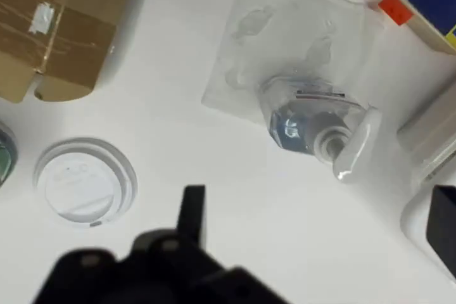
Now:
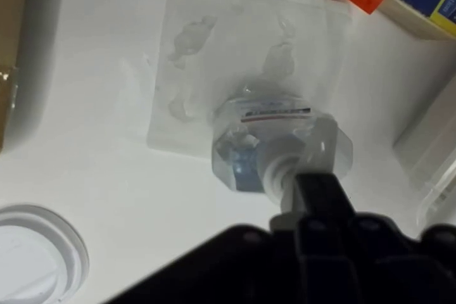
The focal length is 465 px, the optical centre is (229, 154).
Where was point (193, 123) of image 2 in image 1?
[242, 90]
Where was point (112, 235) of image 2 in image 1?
[160, 173]
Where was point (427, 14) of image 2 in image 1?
[444, 33]
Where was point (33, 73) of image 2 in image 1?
[121, 31]
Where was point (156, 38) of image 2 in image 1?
[225, 18]
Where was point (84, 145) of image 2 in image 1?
[151, 97]
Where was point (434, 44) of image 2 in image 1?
[444, 56]
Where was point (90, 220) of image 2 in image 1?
[145, 158]
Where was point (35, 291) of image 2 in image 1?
[91, 209]
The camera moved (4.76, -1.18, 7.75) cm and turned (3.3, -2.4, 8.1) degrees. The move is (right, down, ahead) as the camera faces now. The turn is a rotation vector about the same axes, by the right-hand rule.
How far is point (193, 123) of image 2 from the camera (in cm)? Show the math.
In image 1: (242, 90)
Lens distortion: small
Corrected for the turn = (242, 90) rotated by (-3.3, 2.4, -8.1) degrees = (254, 114)
Parallax in x = 254 − 193 = 61 px
Pixels from centre = 254 − 229 = 25 px
Depth = (focal length × move right − pixels from centre × move ahead) ÷ parallax = (465 × 4.76 − 25 × 7.75) ÷ 61 = (2213.4 − 193.75) ÷ 61 = 2019.65 ÷ 61 = 33.1 cm
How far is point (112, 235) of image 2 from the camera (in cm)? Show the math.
In image 1: (160, 173)
Lens distortion: small
Corrected for the turn = (160, 173) rotated by (-3.3, 2.4, -8.1) degrees = (185, 208)
Parallax in x = 185 − 112 = 73 px
Pixels from centre = 185 − 229 = -44 px
Depth = (focal length × move right − pixels from centre × move ahead) ÷ parallax = (465 × 4.76 − (-44) × 7.75) ÷ 73 = (2213.4 − (-341)) ÷ 73 = 2554.4 ÷ 73 = 35.0 cm
